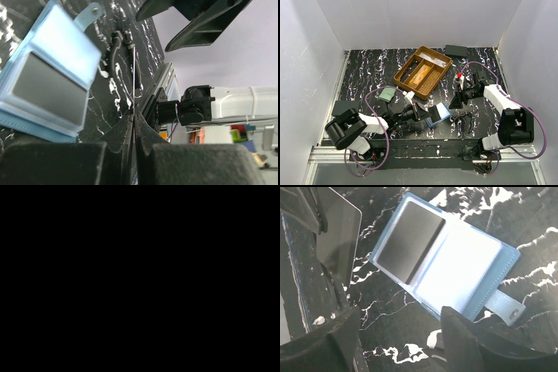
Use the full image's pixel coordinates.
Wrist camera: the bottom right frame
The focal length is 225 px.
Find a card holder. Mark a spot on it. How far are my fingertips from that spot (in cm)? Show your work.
Where the fingertips would meet: at (390, 308), depth ≈ 14.9 cm
Card holder: at (465, 266), depth ≈ 22.7 cm
Forward = object depth - fingertip depth = 22.7 - 14.9 = 7.8 cm
Right of the fingertips ≈ 7.1 cm
Down from the fingertips ≈ -3.3 cm
Total distance = √(forward² + right² + down²) = √(7.8² + 7.1² + (-3.3)²) = 11.1 cm
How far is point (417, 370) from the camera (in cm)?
26.5
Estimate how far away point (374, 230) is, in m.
0.315
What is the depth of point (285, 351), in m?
0.075
